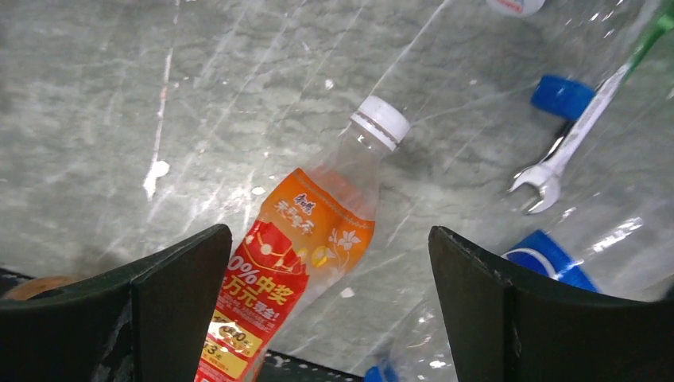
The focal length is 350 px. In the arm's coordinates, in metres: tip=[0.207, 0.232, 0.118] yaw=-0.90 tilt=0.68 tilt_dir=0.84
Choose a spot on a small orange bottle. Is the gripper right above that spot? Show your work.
Small orange bottle: pixel (307, 239)
Where the gripper would land: (334, 225)
Offset right in the image ~ -0.010 m
Offset up in the image ~ -0.004 m
Image right, in the arm's axes = (cos(yaw), sin(yaw)) = (cos(-0.90), sin(-0.90)) = (0.622, -0.783)
Image up, in the arm's axes = (-sin(yaw), cos(yaw)) = (0.783, 0.622)
Move = offset right * image right + offset up * image up = -0.010 * (0.622, -0.783) + (-0.004) * (0.783, 0.622) = (-0.009, 0.005) m
Target = tip + move = (0.207, 0.232) + (-0.009, 0.005) = (0.198, 0.237) m
Length of the move = sqrt((-0.009)**2 + 0.005**2) = 0.010 m
Lined up (within 0.02 m)? 0.010 < 0.02, so yes
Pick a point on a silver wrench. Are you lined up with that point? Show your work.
Silver wrench: pixel (541, 175)
Where the gripper would land: (334, 225)
Offset right in the image ~ 0.128 m
Offset up in the image ~ 0.011 m
Image right, in the arm's axes = (cos(yaw), sin(yaw)) = (cos(-0.90), sin(-0.90)) = (0.622, -0.783)
Image up, in the arm's axes = (-sin(yaw), cos(yaw)) = (0.783, 0.622)
Move = offset right * image right + offset up * image up = 0.128 * (0.622, -0.783) + 0.011 * (0.783, 0.622) = (0.088, -0.093) m
Target = tip + move = (0.207, 0.232) + (0.088, -0.093) = (0.295, 0.139) m
Length of the move = sqrt(0.088**2 + (-0.093)**2) = 0.128 m
Lined up (within 0.02 m)? 0.128 >= 0.02, so no
